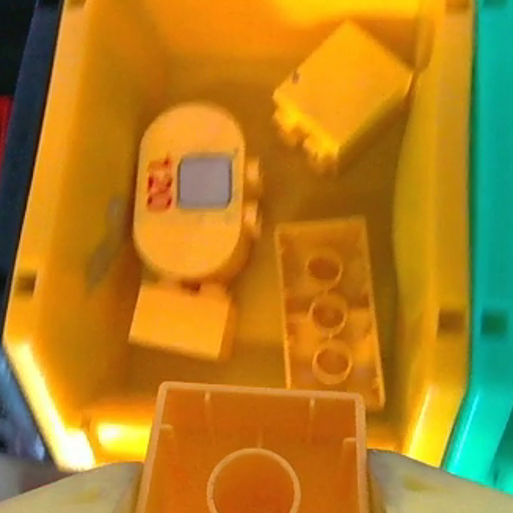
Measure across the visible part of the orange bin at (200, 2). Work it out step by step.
Real size ≈ 12.0 cm
Edges: (33, 182), (466, 182)
Size in the image = 466 - 33 = 433 px
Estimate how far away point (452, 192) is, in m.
0.158
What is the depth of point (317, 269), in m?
0.215
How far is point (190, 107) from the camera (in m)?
0.221
